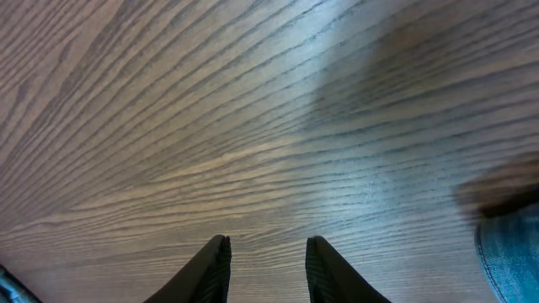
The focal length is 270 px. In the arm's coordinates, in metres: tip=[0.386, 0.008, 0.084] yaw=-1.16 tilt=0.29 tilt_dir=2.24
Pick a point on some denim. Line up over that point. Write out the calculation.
Denim: pixel (508, 232)
Going straight down, the gripper lands at: (309, 137)
Gap right in the image ≈ 0.107 m
Gap up in the image ≈ -0.025 m
Image right, in the arm's axes = (cos(yaw), sin(yaw)) = (cos(-1.16), sin(-1.16)) = (0.399, -0.917)
Image up, in the arm's axes = (-sin(yaw), cos(yaw)) = (0.917, 0.399)
Move = gap right * image right + gap up * image up = 0.107 * (0.399, -0.917) + (-0.025) * (0.917, 0.399) = (0.020, -0.108) m
New position = tip + move = (0.386, 0.008) + (0.020, -0.108) = (0.406, -0.100) m
Length of the move = sqrt(0.020^2 + (-0.108)^2) = 0.110 m
Already lined up (within 0.02 m)? 0.110 >= 0.02, so no
